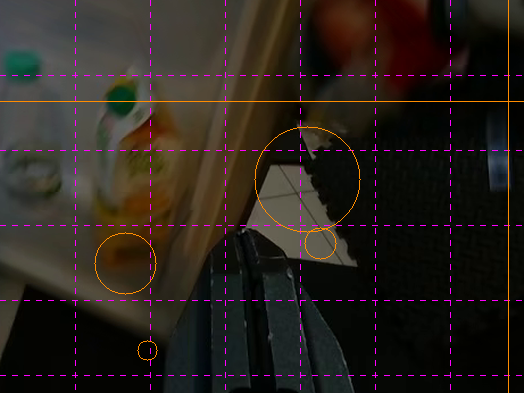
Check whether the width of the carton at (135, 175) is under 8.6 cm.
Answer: Yes.
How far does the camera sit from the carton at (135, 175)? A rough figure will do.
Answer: 37 cm.
